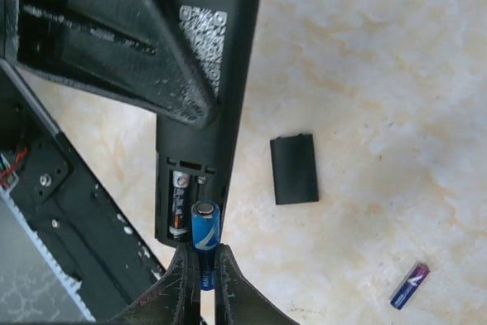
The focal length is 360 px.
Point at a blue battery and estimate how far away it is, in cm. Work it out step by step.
Location: (205, 209)
Opposite edges: (205, 200), (208, 290)
Size in the image = sqrt((208 - 205)^2 + (290 - 200)^2) = 90 px
Actual size: about 3.2 cm
Depth = focal length * actual size / size in the image = 360 * 3.2 / 90 = 12.8 cm
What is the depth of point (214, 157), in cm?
16.9
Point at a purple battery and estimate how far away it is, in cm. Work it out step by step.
Location: (417, 274)
Opposite edges: (393, 307), (425, 264)
Size in the image = sqrt((425 - 393)^2 + (307 - 264)^2) = 54 px
Actual size: about 4.6 cm
Depth = focal length * actual size / size in the image = 360 * 4.6 / 54 = 30.7 cm
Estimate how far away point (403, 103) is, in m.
0.296
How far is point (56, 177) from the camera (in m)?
0.423
